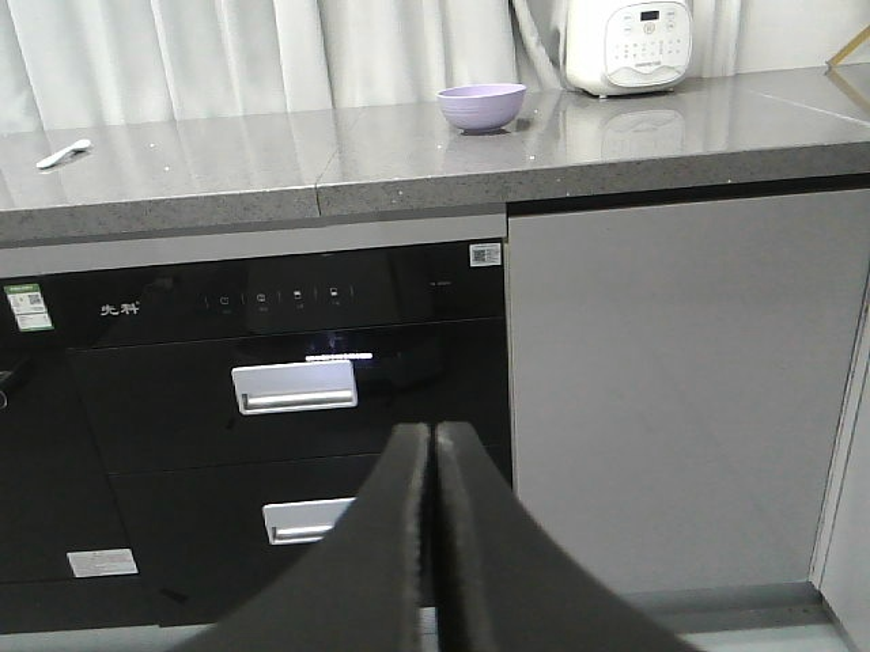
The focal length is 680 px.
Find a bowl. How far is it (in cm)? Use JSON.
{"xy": [479, 107], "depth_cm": 97.9}
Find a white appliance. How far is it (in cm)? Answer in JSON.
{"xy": [627, 48], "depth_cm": 115.6}
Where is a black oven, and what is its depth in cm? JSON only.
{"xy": [200, 413], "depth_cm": 96.5}
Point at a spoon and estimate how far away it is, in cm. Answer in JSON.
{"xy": [76, 146], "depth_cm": 114.1}
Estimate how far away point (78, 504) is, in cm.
102.8
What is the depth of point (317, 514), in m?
1.048
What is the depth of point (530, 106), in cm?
122.2
